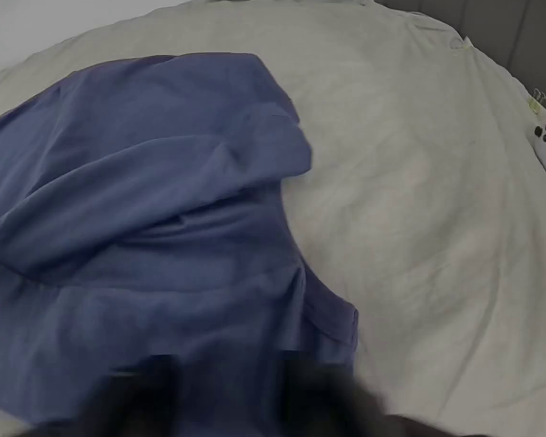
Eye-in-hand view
Q1. depth of the point at <25, 188>
Reply in plain English.
A1. Seen from the camera, the point at <25, 188> lies at a depth of 6.2 inches.

Q2. What is the depth value of the point at <210, 320>? Reply in plain English.
A2. From the lens, the point at <210, 320> is about 6.1 inches away.

Q3. How far is the point at <341, 91> from where the picture was taken? Reply in plain English.
A3. In this image, the depth of the point at <341, 91> is roughly 9.6 inches.

Q4. I'd like the distance from the camera to the point at <363, 199>. Reply in plain English.
A4. The point at <363, 199> sits 6.7 inches from the camera.

